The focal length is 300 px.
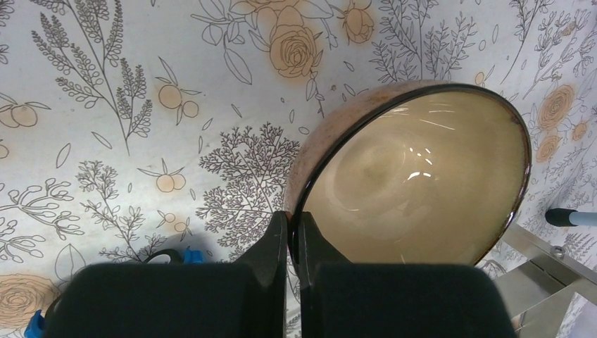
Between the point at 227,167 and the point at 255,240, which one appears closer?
the point at 227,167

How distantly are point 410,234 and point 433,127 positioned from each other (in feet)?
0.227

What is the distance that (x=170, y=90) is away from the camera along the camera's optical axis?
0.479 ft

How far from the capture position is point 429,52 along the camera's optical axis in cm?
18.8

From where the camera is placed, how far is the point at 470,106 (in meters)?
0.143

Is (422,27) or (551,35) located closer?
(422,27)

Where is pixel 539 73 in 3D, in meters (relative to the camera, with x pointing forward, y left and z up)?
(0.232, -0.186, 0.076)

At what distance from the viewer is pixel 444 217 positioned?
0.187 metres

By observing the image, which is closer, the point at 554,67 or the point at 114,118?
the point at 114,118

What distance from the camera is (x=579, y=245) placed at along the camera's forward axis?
40.5 cm

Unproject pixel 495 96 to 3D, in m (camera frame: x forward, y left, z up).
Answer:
(0.126, -0.082, 0.032)

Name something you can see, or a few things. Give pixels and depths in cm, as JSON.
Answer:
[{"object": "brown bowl", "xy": [416, 177], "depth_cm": 19.2}]

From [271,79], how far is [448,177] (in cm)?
11.9

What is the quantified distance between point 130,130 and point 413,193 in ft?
0.545

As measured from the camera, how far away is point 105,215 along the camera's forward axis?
16.1 centimetres

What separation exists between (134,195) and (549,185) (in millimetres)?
377

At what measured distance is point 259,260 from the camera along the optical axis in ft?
0.263

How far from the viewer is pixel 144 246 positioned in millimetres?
178
